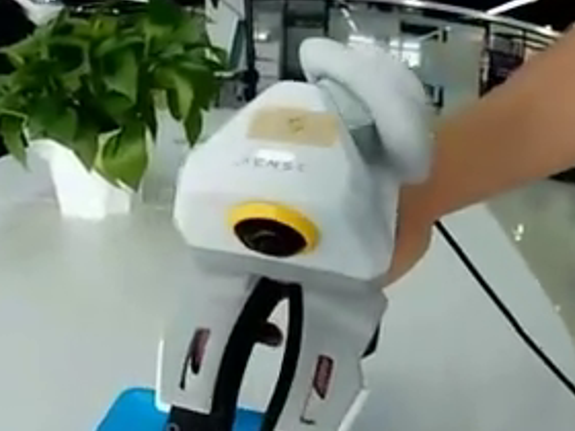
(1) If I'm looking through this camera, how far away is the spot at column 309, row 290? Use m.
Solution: 0.17 metres
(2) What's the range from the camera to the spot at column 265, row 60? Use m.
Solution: 6.02 metres
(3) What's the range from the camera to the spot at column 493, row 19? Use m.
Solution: 5.15 metres
